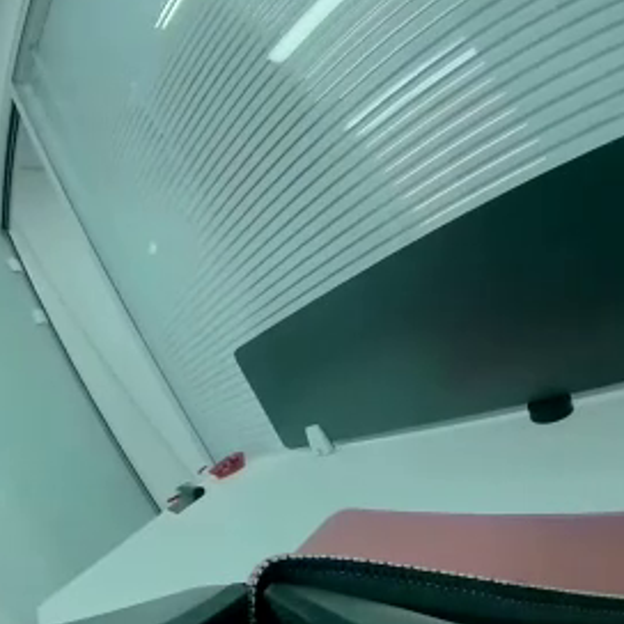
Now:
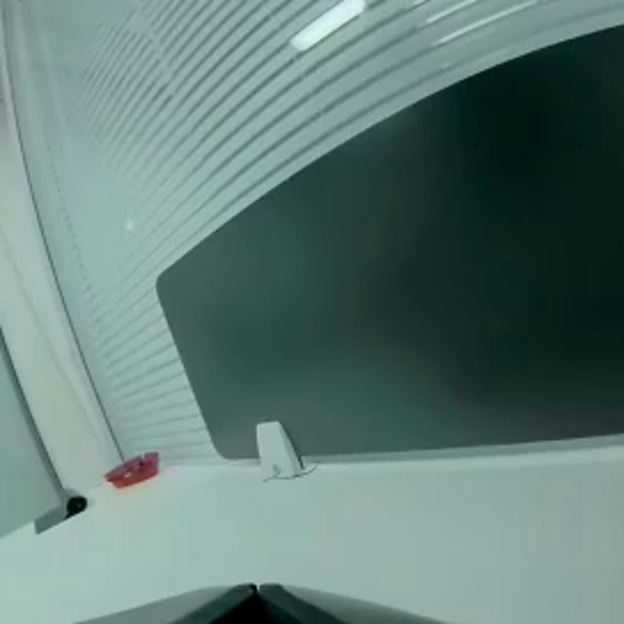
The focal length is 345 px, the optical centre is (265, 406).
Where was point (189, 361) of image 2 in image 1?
[258, 394]
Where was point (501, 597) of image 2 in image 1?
[402, 484]
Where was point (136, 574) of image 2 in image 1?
[256, 509]
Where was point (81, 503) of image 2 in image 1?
[200, 491]
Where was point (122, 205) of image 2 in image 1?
[192, 297]
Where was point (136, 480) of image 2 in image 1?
[230, 472]
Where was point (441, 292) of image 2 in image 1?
[379, 357]
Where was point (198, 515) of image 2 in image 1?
[279, 479]
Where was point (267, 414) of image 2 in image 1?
[313, 417]
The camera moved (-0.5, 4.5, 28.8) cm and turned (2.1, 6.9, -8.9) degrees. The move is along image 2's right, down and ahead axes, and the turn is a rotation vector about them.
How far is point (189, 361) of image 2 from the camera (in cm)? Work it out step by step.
In image 1: (258, 394)
Lens distortion: small
With the camera's turn undone = (258, 394) rotated by (-2.1, -6.9, 8.9) degrees = (217, 402)
Disparity in y = 402 - 361 = 41 px
Pixels from centre = 402 - 406 = -4 px
Depth = (focal length · move down - pixels from centre · move ahead) / disparity = (345 · 4.5 - (-4) · 28.8) / 41 = (1552.5 - (-115.2)) / 41 = 1667.7 / 41 = 40.7 cm
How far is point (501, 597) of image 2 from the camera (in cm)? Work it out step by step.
In image 1: (402, 484)
Lens distortion: too large to triangulate
Depth ≈ 12.7 cm
